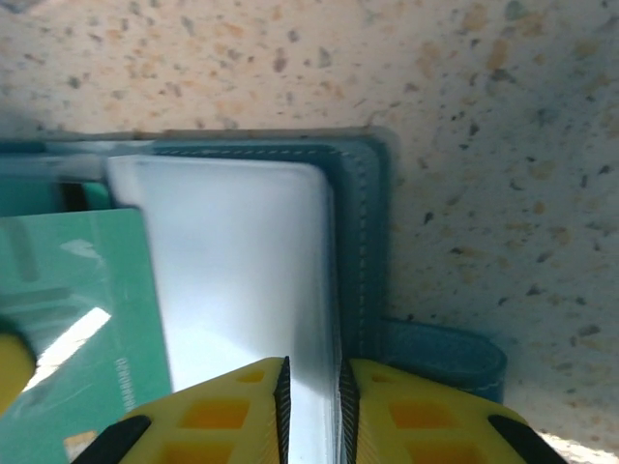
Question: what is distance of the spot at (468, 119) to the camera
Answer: About 68 millimeters.

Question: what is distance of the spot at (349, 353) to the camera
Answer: About 91 millimeters.

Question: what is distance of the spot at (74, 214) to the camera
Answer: About 97 millimeters.

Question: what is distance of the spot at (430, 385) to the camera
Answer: About 73 millimeters.

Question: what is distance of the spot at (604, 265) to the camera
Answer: About 68 millimeters.

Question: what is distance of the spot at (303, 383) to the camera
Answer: About 100 millimeters.

